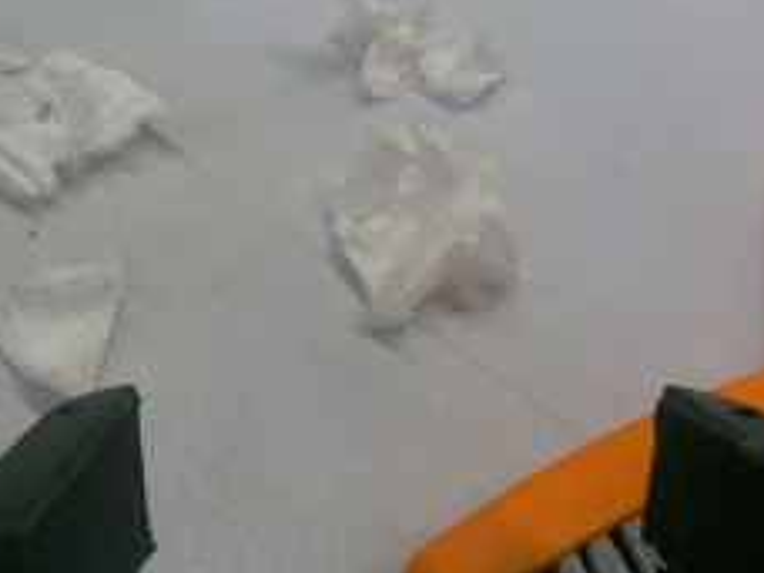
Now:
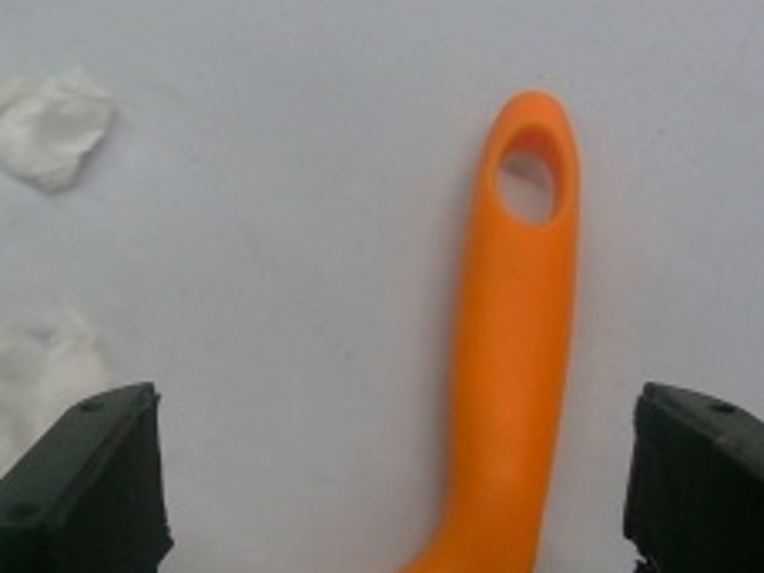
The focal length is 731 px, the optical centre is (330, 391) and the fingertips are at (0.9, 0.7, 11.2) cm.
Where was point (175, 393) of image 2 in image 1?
[553, 246]
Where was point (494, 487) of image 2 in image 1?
out of view
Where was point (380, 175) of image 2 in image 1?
[726, 139]
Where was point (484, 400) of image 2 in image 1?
out of view
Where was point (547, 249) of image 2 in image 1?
out of view
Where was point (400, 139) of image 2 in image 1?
[743, 119]
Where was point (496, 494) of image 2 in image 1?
out of view
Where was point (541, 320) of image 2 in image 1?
out of view
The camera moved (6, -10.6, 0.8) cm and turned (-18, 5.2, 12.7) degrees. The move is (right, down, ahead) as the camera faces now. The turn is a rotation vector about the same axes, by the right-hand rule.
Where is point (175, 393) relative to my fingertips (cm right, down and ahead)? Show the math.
Same point in image 1: (553, 246)
Lens distortion: small
With the camera's turn undone = (553, 246) rotated by (18, -5.2, -12.7) degrees = (438, -55)
Disparity in y = -55 - 393 = -448 px
Pixels from centre = -55 - 391 = -446 px
Depth = (focal length * move down - pixels from centre * move ahead) / disparity = (731 * (-10.6) - (-446) * 0.8) / (-448) = (-7748.6 - (-356.8)) / (-448) = -7391.8 / (-448) = 16.5 cm
Right of the camera = (x - centre x) * depth / focal length = (175 - 330) * 16.5 / 731 = -3.5 cm
Down from the camera = (y - centre y) * depth / focal length = (393 - 391) * 16.5 / 731 = 0.0 cm
Offset = (right, down, depth) - fingertips = (-3.5, 0.0, 16.5) - (0.9, 0.7, 11.2) = (-4.4, -0.7, 5.3) cm
Between the fingers? no
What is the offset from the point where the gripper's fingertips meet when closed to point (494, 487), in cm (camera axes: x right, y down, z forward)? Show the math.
Same point in image 1: out of view, so can't triangulate
Depth ≈ 14.7 cm
Right of the camera = (x - centre x) * depth / focal length = (494 - 330) * 14.7 / 731 = 3.3 cm
Down from the camera = (y - centre y) * depth / focal length = (487 - 391) * 14.7 / 731 = 1.9 cm
Offset = (right, down, depth) - fingertips = (3.3, 1.9, 14.7) - (0.9, 0.7, 11.2) = (2.4, 1.2, 3.5) cm
Between the fingers? no
